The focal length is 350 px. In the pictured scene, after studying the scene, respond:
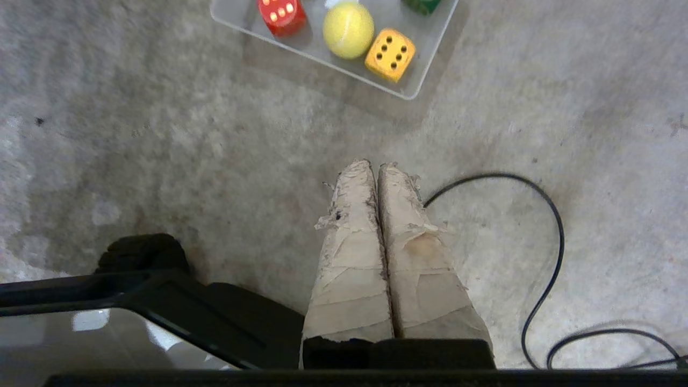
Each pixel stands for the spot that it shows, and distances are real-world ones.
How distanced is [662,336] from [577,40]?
498 millimetres

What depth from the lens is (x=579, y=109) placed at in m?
0.49

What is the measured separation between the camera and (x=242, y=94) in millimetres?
509

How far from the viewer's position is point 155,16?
493 mm

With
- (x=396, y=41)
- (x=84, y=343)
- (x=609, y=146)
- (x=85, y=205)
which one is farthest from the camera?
(x=85, y=205)

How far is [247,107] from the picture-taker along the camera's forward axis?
0.51 meters

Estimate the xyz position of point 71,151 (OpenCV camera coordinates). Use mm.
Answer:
(-433, -71, 544)

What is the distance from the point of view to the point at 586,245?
0.53m

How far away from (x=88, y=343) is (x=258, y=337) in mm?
154

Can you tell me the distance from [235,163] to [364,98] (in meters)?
0.22

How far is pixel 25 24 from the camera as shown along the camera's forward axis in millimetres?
507

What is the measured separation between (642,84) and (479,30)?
0.803 ft

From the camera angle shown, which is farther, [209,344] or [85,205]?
[85,205]

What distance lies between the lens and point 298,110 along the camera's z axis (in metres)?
0.51

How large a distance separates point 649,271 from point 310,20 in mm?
647

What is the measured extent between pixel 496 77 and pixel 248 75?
13.96 inches

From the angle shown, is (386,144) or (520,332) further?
(520,332)

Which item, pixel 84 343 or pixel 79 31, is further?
pixel 79 31

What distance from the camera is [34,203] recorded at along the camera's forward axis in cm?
56.8

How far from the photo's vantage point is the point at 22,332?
0.31m

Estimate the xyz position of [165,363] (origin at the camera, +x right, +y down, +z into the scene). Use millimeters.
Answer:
(-166, 156, 319)

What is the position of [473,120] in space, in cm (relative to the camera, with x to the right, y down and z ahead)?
(18.6, -10.9, 49.7)

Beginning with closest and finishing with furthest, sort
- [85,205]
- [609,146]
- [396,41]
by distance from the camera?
[396,41] < [609,146] < [85,205]
